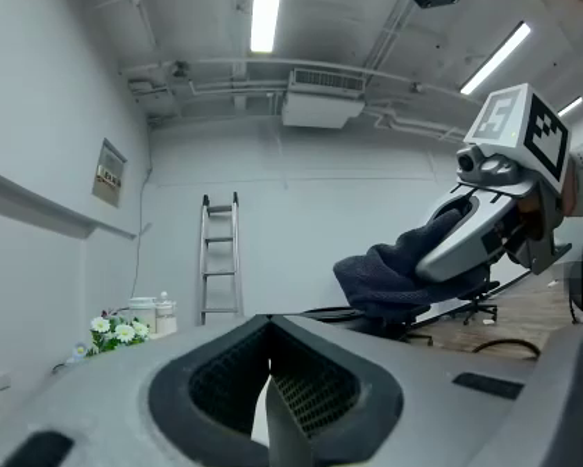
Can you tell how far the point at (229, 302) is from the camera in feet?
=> 6.9 feet
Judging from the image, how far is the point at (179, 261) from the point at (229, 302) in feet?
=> 2.3 feet
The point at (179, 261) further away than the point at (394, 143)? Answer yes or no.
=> no
